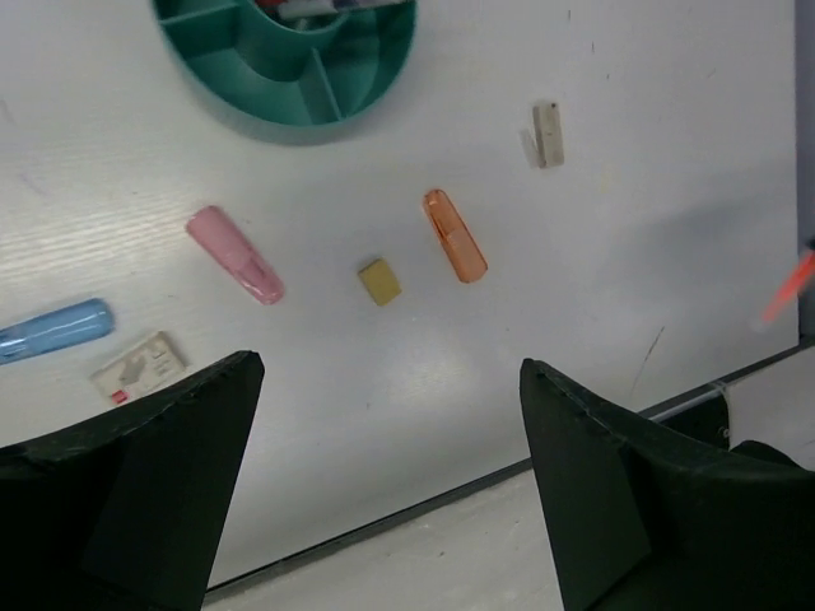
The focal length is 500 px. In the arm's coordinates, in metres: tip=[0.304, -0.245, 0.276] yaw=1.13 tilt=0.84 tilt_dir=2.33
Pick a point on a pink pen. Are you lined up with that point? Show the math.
Pink pen: pixel (210, 228)
Where the gripper would land if lowered vertically: (279, 295)
Offset right in the picture ~ -0.048 m
Offset up in the picture ~ 0.049 m
Picture right, in the arm's axes = (cos(yaw), sin(yaw)) = (cos(1.13), sin(1.13)) = (0.427, 0.904)
Picture up, in the arm's axes = (-sin(yaw), cos(yaw)) = (-0.904, 0.427)
Move = offset right * picture right + offset up * picture up = -0.048 * (0.427, 0.904) + 0.049 * (-0.904, 0.427) = (-0.065, -0.022) m
Target = tip + move = (0.304, -0.245) + (-0.065, -0.022) = (0.239, -0.267) m
Distance to move = sqrt((-0.065)**2 + (-0.022)**2) = 0.069 m
Lined up (within 0.02 m)? 0.069 >= 0.02, so no
